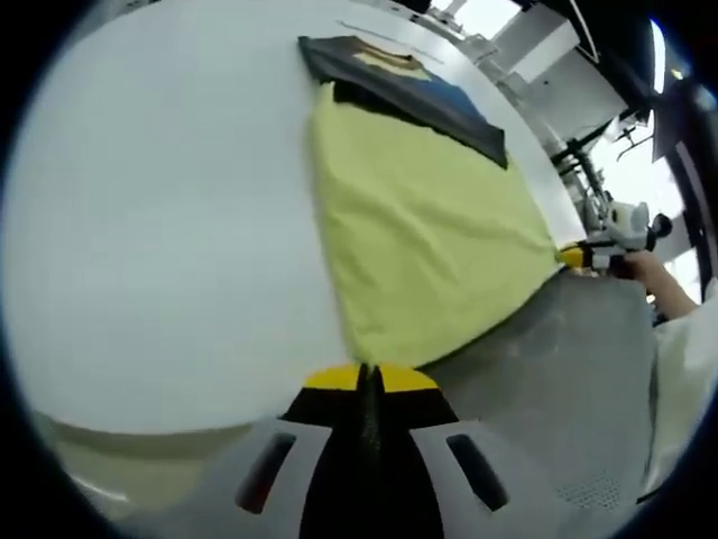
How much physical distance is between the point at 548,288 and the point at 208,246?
384mm

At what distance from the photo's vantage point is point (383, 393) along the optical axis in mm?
79

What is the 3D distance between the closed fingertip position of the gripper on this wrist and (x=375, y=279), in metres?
0.046

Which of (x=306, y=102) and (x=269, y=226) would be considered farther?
(x=306, y=102)

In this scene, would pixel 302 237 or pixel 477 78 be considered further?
pixel 477 78

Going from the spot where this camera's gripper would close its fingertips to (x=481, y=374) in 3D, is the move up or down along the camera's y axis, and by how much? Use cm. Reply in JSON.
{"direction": "down", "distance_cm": 4.1}

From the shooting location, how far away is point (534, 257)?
10.01 inches

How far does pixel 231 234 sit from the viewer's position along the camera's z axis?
0.112m

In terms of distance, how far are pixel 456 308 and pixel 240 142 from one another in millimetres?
192

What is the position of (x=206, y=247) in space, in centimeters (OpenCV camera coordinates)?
(-8.4, -0.9, 10.4)

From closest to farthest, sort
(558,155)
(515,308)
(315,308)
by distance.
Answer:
(315,308)
(515,308)
(558,155)

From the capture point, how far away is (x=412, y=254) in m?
0.158

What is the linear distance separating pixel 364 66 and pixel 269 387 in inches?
12.87

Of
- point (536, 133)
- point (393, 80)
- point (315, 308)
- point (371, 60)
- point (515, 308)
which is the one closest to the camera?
point (315, 308)

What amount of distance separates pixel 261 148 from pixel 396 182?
9.6 centimetres

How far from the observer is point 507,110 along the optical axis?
21.64 inches

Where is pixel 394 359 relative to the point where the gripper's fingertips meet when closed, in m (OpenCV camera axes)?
(0.018, 0.004, 0.005)

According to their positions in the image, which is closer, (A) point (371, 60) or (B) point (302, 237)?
(B) point (302, 237)

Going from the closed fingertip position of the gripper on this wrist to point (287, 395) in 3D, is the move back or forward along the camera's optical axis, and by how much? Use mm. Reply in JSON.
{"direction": "back", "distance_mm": 25}

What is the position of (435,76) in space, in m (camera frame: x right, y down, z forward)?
(0.128, -0.355, 0.334)

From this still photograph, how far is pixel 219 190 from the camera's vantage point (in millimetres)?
115

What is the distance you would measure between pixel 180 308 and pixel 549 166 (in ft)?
2.852

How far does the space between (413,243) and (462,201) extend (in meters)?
0.076

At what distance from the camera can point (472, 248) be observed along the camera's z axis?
0.635 feet

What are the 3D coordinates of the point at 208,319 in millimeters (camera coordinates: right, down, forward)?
(-77, 26, 94)

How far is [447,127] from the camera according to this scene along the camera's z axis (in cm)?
24.1

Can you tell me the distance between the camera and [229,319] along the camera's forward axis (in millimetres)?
99
